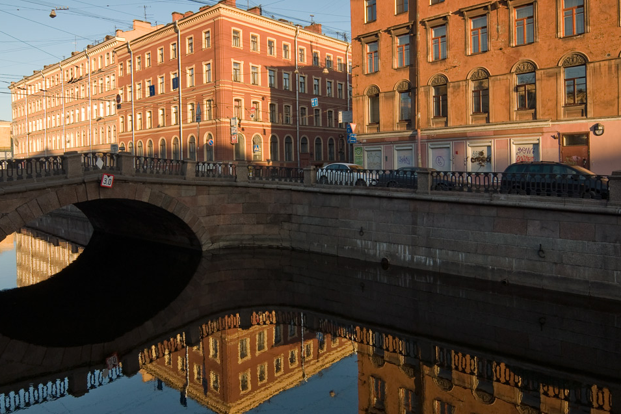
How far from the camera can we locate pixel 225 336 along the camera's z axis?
43.6 ft

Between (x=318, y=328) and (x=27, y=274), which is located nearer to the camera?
(x=318, y=328)

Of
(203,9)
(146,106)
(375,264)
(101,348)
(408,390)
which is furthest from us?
(146,106)

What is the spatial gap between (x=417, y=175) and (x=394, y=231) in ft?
7.78

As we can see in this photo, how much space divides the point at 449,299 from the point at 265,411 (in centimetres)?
817

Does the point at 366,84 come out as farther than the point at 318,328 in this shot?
Yes

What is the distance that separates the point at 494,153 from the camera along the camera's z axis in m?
25.8

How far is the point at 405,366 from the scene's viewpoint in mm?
11064

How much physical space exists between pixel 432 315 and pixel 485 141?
1432 centimetres

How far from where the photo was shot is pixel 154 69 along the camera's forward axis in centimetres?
4895

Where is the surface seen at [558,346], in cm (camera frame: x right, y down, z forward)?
(571, 322, 1202)

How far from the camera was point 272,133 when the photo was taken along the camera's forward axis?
150 ft

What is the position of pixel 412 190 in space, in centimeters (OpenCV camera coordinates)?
(379, -60, 1928)

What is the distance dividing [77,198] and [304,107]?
3249 cm

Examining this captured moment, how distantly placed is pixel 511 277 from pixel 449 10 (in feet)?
53.1

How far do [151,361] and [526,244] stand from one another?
11589mm

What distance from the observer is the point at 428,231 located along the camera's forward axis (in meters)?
18.8

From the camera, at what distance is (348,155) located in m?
53.7

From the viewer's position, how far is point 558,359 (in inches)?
447

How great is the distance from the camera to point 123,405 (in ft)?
31.6

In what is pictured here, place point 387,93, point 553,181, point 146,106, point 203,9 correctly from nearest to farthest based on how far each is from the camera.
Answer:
point 553,181 < point 387,93 < point 203,9 < point 146,106

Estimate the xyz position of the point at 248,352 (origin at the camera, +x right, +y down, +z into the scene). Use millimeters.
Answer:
(-1505, 3506, 12341)

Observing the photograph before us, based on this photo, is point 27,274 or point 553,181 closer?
point 553,181
